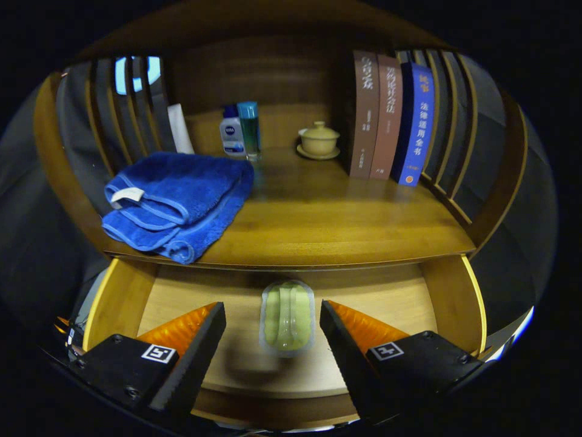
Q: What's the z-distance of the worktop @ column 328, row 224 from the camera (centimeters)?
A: 23 cm
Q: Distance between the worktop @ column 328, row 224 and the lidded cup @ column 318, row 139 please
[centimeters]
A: 20 cm
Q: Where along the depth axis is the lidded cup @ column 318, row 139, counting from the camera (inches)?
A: 13 in
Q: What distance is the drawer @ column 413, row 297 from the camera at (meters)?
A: 0.26 m
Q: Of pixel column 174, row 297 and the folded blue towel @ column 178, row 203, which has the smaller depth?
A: The folded blue towel @ column 178, row 203
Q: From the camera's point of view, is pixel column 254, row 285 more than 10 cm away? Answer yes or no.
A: Yes
